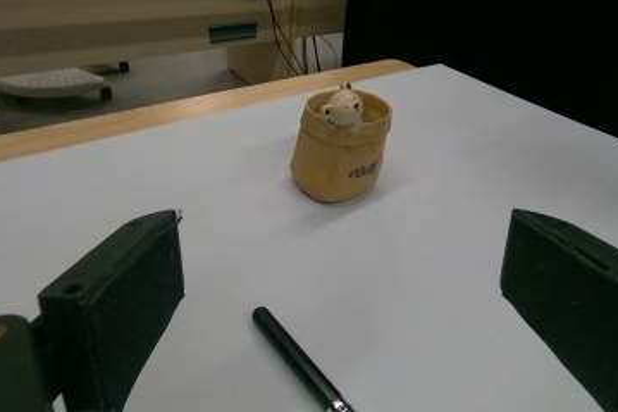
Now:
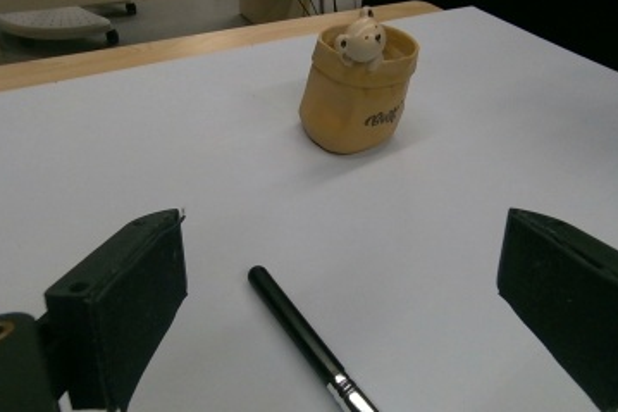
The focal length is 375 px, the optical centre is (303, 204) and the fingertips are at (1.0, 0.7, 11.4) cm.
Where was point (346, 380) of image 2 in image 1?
[343, 405]
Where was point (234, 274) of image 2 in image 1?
[239, 315]
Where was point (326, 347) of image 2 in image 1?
[324, 376]
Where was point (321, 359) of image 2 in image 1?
[319, 387]
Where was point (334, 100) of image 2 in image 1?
[321, 157]
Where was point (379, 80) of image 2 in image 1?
[359, 139]
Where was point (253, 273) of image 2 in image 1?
[257, 313]
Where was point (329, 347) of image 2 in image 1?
[326, 376]
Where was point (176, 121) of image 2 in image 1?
[179, 178]
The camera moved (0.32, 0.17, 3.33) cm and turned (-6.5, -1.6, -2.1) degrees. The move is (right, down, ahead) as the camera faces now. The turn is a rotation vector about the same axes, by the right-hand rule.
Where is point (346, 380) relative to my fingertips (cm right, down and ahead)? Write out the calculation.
In image 1: (343, 405)
Lens distortion: small
With the camera's turn undone = (343, 405) rotated by (6.5, 1.6, 2.1) degrees = (345, 355)
Shift in y = 355 − 380 = -25 px
Pixels from centre = 355 − 204 = 151 px
Depth = (focal length × move down − pixels from centre × move ahead) / shift = (375 × 0.17 − 151 × 3.33) / (-25) = (63.75 − 502.83) / (-25) = -439.08 / (-25) = 17.6 cm
Right of the camera = (x − centre x) × depth / focal length = (346 − 303) × 17.6 / 375 = 2.0 cm
Down from the camera = (y − centre y) × depth / focal length = (380 − 204) × 17.6 / 375 = 8.3 cm
From the fingertips = (right, down, depth) − fingertips = (2.0, 8.3, 17.6) − (1.0, 0.7, 11.4) = (1.0, 7.6, 6.2) cm
Between the fingers? no
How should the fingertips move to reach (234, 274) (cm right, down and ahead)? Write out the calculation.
In image 1: (239, 315)
Lens distortion: small
With the camera's turn undone = (239, 315) rotated by (6.5, 1.6, 2.1) degrees = (248, 268)
Shift in x = 248 − 234 = 14 px
Pixels from centre = 248 − 303 = -55 px
Depth = (focal length × move right − pixels from centre × move ahead) / shift = (375 × 0.32 − (-55) × 3.33) / 14 = (120 − (-183.15)) / 14 = 303.15 / 14 = 21.7 cm
Right of the camera = (x − centre x) × depth / focal length = (234 − 303) × 21.7 / 375 = -4.0 cm
Down from the camera = (y − centre y) × depth / focal length = (274 − 204) × 21.7 / 375 = 4.1 cm
From the fingertips = (right, down, depth) − fingertips = (-4.0, 4.1, 21.7) − (1.0, 0.7, 11.4) = (-5.0, 3.4, 10.3) cm
Between the fingers? no
